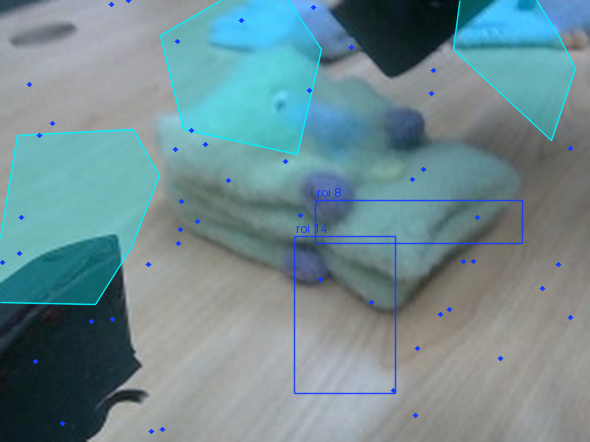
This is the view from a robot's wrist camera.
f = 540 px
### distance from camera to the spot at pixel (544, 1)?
~34.0 centimeters

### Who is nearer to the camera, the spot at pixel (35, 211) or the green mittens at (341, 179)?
The green mittens at (341, 179)

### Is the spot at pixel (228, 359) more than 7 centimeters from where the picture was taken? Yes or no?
Yes

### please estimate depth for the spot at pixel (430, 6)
~12.6 centimeters

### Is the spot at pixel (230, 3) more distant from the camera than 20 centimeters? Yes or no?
Yes

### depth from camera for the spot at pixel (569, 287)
~16.8 centimeters

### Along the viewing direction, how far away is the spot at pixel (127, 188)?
~24.5 centimeters

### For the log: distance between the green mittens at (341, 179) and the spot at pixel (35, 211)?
~14.7 centimeters

